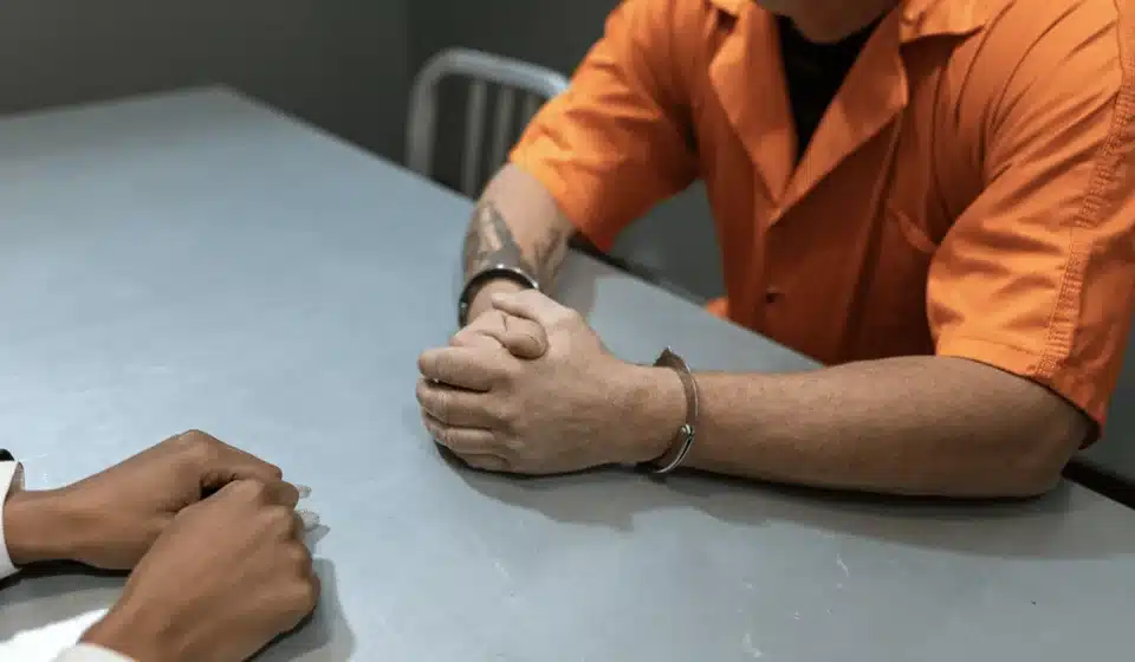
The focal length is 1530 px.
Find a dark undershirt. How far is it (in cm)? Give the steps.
Pixel: (815, 75)
Edges: (797, 162), (823, 44)
Size in the image = √((823 − 797)² + (162 − 44)²) = 121 px
Real size ≈ 8.5 cm
Distance from the camera = focal length × real size ÷ size in the image = 1530 × 8.5 ÷ 121 = 107.5 cm
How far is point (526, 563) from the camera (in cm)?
82.8
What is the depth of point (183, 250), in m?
1.15
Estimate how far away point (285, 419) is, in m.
0.93
